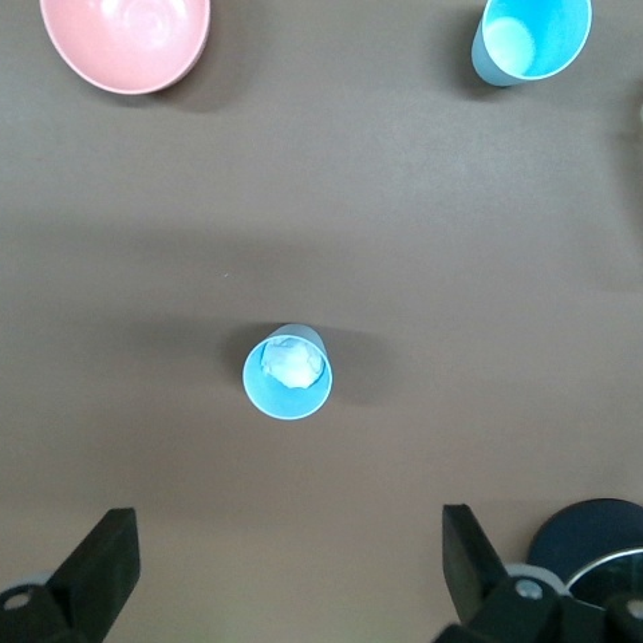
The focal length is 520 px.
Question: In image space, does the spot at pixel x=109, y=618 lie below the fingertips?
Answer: Yes.

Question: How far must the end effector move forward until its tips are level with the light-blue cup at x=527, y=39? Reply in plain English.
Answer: 306 mm in the pointing direction.

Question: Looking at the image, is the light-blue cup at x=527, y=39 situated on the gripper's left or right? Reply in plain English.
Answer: It's right for the light-blue cup at x=527, y=39.

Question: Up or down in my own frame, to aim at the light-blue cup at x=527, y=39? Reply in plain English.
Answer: In the picture, up.

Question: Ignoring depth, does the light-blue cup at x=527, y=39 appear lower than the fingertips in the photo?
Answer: No.

